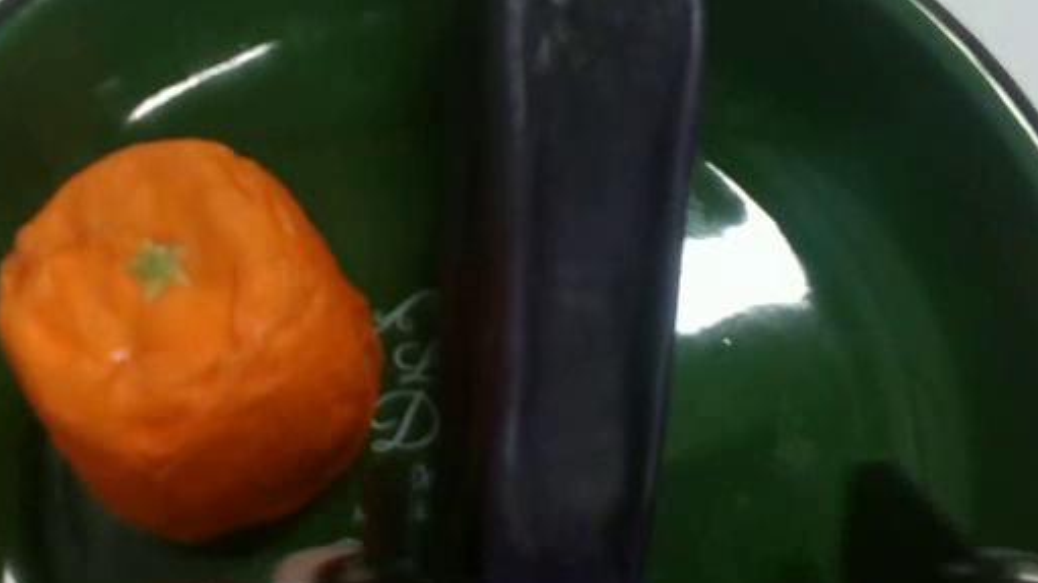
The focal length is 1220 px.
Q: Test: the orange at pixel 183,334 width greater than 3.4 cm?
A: yes
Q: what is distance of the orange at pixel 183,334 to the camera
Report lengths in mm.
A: 182 mm
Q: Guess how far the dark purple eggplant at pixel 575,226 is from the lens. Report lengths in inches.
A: 7.3 in
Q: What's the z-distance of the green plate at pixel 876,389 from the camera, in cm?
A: 22.2 cm
